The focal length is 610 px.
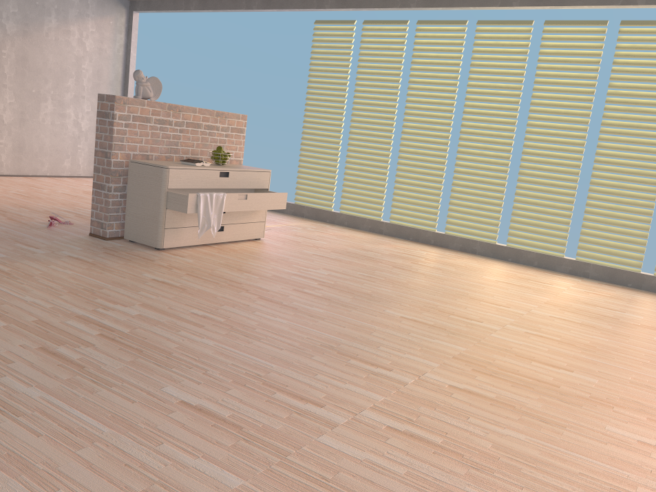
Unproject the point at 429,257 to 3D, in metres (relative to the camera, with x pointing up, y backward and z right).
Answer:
(-0.10, -5.47, 0.91)

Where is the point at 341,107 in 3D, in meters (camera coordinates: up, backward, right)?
(1.53, -6.72, 0.14)

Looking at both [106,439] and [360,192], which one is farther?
[360,192]

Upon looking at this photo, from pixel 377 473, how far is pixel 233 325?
4.40ft

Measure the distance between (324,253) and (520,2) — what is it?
2941mm

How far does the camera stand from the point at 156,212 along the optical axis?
14.3 ft

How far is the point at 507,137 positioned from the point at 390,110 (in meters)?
1.30

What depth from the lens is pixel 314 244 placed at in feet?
17.8

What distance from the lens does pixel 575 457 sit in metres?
2.03

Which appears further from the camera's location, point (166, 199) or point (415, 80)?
point (415, 80)

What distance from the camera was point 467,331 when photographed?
3.33 meters

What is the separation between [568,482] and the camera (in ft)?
6.12

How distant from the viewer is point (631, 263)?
5.23 meters

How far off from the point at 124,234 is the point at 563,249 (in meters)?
3.78

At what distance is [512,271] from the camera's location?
529 centimetres

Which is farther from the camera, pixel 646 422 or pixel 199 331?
pixel 199 331

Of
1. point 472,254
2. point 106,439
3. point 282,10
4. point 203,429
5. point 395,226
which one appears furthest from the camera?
point 282,10

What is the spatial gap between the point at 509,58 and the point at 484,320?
310 centimetres

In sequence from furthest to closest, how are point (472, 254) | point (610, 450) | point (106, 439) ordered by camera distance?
1. point (472, 254)
2. point (610, 450)
3. point (106, 439)

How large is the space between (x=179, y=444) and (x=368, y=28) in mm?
5539

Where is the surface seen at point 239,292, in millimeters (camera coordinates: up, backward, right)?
(-268, -3564, -517)

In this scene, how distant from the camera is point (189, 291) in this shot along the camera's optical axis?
136 inches

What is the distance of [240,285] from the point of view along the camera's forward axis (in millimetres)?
3707
